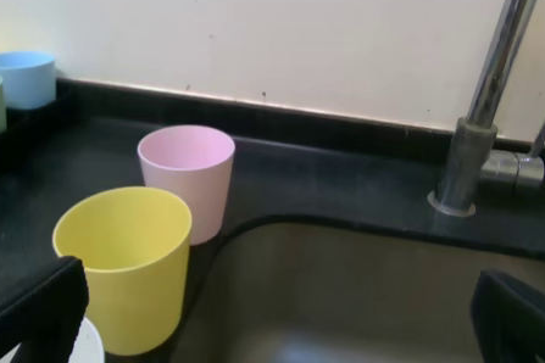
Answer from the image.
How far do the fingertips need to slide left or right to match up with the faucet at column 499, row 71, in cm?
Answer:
That's 18.3 cm right.
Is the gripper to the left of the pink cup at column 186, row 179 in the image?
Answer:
no
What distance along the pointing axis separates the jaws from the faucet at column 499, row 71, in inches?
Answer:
About 10.5 in.
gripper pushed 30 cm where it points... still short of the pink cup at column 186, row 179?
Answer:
no
